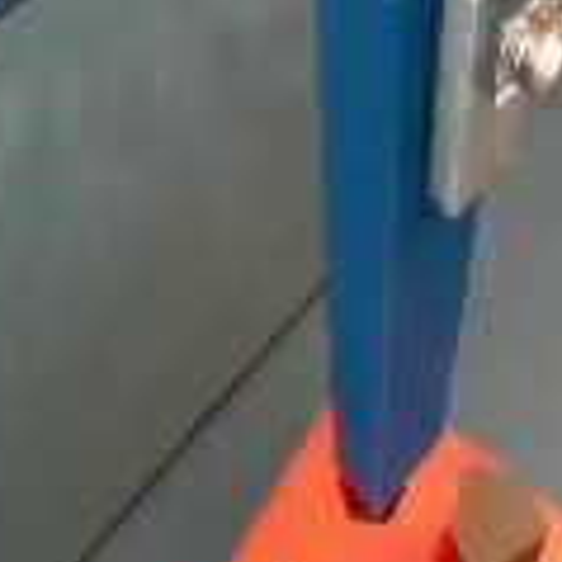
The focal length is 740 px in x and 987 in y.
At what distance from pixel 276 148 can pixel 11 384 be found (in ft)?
0.633

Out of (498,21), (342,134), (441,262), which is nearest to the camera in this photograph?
(498,21)

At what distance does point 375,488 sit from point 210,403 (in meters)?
0.258

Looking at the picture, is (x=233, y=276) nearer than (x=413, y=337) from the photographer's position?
No

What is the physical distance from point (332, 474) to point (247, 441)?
0.285ft

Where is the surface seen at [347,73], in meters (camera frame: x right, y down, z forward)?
(0.012, -0.029, 0.135)

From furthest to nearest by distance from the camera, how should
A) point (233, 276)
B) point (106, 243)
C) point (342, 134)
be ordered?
point (233, 276) → point (106, 243) → point (342, 134)

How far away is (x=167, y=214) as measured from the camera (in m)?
0.458

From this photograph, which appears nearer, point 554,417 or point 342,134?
point 342,134

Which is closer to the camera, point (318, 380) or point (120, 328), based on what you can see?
point (120, 328)

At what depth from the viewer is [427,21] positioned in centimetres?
12.0

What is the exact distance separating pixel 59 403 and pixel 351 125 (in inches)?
12.85

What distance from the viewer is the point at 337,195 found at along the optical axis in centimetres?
16.0

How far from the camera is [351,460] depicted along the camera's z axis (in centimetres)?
22.9

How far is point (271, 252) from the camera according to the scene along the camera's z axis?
1.615 ft

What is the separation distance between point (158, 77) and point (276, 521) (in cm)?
21.0

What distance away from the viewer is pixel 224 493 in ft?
1.481

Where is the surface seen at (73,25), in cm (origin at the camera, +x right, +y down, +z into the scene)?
(-11.6, -10.8, 43.1)

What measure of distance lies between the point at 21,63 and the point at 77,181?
0.056 meters

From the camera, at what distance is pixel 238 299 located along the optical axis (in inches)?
18.95

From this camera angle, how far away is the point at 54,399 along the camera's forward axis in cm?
42.8

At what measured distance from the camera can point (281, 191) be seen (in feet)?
1.622

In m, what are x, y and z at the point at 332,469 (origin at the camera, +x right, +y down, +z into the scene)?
(0.028, 0.075, 0.396)
